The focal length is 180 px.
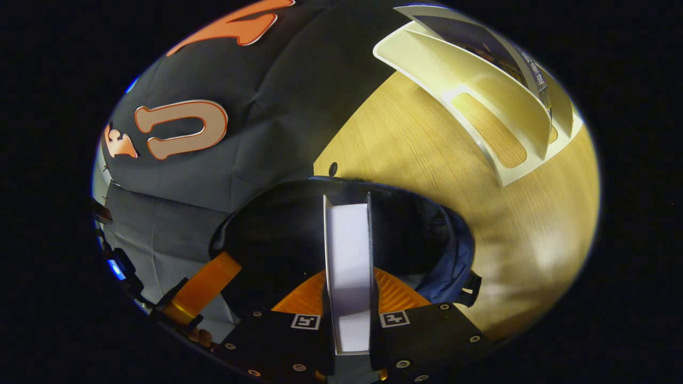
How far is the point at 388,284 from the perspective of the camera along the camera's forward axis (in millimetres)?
103

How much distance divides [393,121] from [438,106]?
130 mm

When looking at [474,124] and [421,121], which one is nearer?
[474,124]

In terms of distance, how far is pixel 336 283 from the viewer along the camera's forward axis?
0.359 ft

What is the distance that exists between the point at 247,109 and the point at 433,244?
548 mm

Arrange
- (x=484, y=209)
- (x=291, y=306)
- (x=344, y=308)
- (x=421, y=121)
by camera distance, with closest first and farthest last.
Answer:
(x=291, y=306), (x=344, y=308), (x=484, y=209), (x=421, y=121)

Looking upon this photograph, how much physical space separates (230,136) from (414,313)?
24.02 inches

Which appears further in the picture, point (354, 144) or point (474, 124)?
point (354, 144)

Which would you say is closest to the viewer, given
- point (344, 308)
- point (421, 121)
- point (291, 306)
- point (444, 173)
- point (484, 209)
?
point (291, 306)

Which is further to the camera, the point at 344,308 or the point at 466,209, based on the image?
the point at 466,209

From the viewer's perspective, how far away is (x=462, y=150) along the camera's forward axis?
234 millimetres

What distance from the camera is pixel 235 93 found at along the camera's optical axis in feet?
0.96

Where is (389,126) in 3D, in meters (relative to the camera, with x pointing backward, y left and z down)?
(-0.391, -0.117, -0.203)

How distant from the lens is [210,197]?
0.58 meters

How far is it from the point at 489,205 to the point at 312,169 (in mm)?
662

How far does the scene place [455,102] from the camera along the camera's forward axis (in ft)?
0.75

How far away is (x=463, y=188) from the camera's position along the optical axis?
0.23 metres

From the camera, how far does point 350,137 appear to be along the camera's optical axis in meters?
0.53

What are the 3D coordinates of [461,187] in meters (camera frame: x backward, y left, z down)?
(-0.234, -0.195, -0.018)

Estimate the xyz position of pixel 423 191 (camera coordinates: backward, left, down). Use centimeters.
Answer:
(-29.5, -15.1, -1.1)

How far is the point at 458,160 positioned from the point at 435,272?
0.21 metres

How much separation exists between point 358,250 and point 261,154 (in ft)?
1.87

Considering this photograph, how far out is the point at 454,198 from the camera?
0.798 feet
